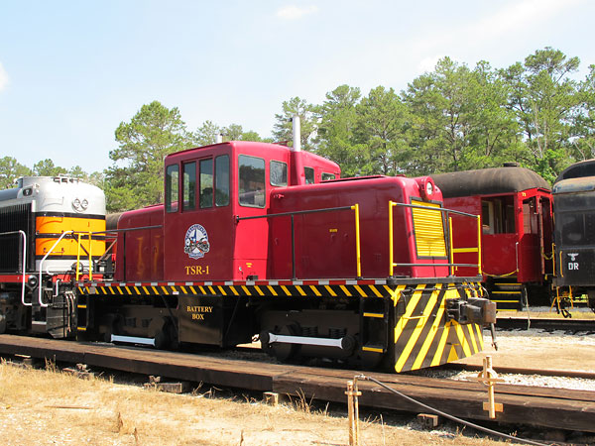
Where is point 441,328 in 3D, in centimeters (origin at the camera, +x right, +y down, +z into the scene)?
(203, 149, 781)

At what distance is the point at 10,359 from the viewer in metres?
10.8

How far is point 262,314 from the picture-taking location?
895 centimetres

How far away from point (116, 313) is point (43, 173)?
76381mm

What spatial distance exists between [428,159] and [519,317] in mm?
28446

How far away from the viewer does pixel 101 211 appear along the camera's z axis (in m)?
14.1

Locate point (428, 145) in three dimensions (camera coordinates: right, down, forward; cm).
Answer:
(974, -577, 4112)

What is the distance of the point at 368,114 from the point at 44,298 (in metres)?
36.4

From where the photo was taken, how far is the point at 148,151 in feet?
149

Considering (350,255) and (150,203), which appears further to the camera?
(150,203)

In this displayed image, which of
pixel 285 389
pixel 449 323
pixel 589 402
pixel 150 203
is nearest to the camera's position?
pixel 589 402

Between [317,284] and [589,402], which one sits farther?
[317,284]

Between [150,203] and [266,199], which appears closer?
[266,199]

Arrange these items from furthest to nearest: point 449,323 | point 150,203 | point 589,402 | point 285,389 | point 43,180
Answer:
point 150,203, point 43,180, point 449,323, point 285,389, point 589,402

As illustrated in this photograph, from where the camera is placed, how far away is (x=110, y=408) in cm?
675

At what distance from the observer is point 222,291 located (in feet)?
28.2

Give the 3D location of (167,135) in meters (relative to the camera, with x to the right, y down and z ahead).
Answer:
(-10.74, -7.23, 45.66)

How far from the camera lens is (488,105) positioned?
133ft

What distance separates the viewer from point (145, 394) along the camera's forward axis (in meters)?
7.35

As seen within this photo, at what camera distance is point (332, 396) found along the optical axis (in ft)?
20.3

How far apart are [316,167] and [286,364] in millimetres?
3404

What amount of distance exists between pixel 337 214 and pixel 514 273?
8.02 meters

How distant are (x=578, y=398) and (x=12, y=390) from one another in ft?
23.3
